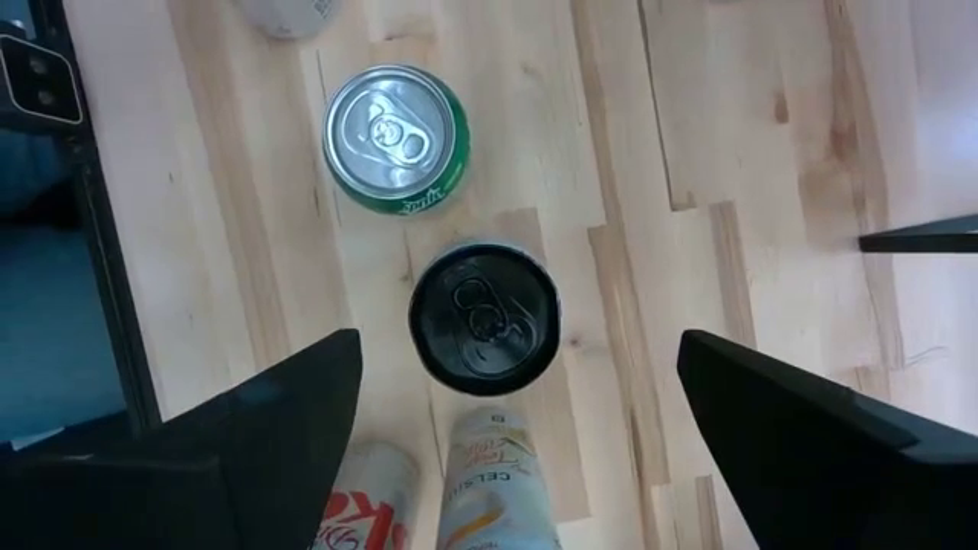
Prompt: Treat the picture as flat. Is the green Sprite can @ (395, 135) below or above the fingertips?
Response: The green Sprite can @ (395, 135) appears above the fingertips in the picture.

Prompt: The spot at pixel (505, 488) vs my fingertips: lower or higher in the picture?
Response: The spot at pixel (505, 488) is lower in the picture.

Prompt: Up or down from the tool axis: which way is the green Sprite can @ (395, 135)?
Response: Go up.

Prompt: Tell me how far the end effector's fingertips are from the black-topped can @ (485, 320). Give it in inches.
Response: Approximately 2.7 in.

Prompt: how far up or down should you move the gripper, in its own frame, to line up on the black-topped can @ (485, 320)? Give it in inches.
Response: Move 0.9 in down.

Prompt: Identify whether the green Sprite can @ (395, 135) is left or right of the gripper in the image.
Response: Left, judging by the image.

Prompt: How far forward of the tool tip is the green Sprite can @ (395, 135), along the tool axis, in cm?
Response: I'd say 11.5 cm.

